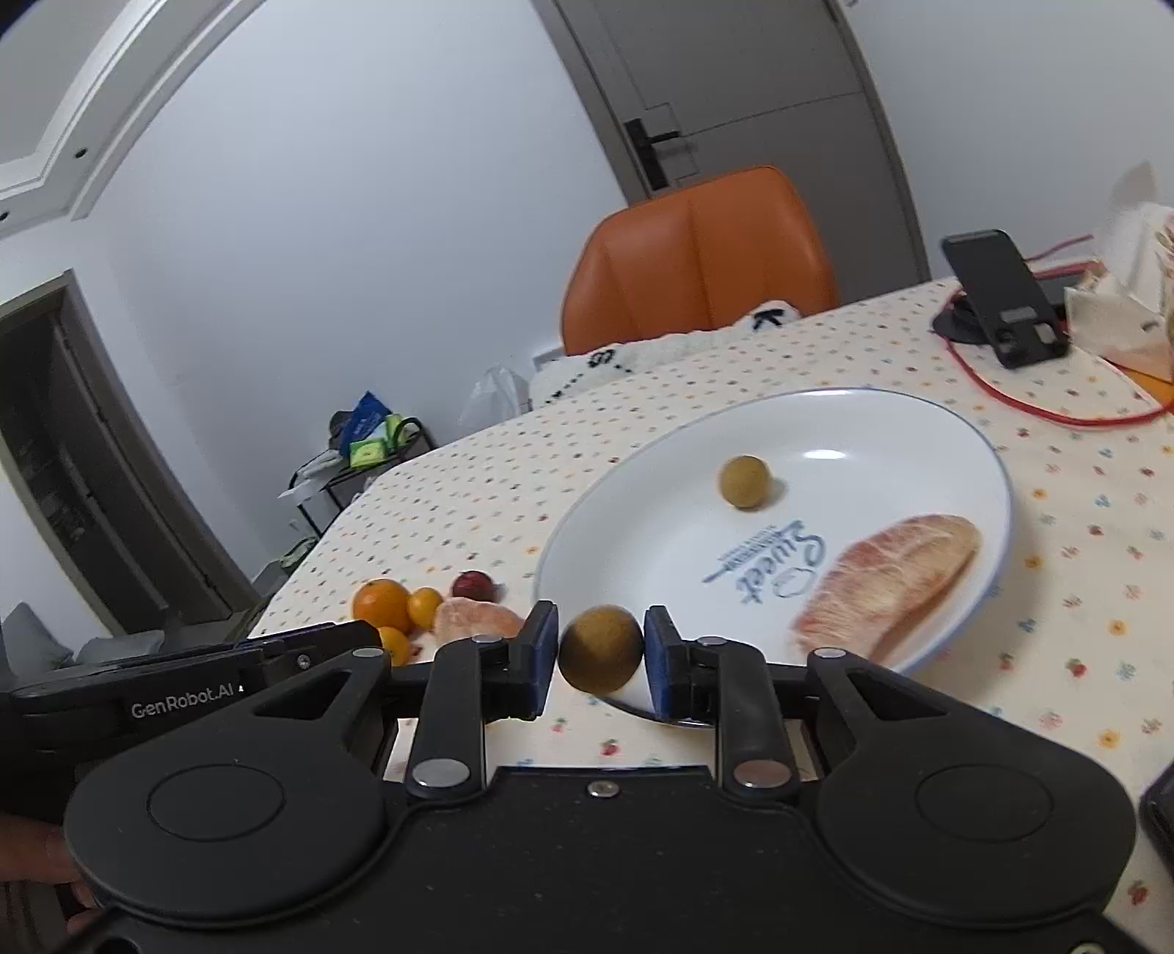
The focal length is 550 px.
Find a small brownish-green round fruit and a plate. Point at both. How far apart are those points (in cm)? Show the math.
Small brownish-green round fruit: pixel (601, 650), depth ≈ 12.2 cm
Plate: pixel (858, 461), depth ≈ 25.6 cm
Difference across the image ≈ 13.8 cm
Depth difference = 25.6 − 12.2 = 13.4 cm
Distance = √(difference across the image² + depth difference²) = √(13.8² + 13.4²) = 19.2 cm
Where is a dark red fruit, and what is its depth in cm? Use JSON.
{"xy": [475, 584], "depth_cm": 30.7}
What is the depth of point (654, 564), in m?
0.272
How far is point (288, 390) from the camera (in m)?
2.001
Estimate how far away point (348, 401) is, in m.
2.007
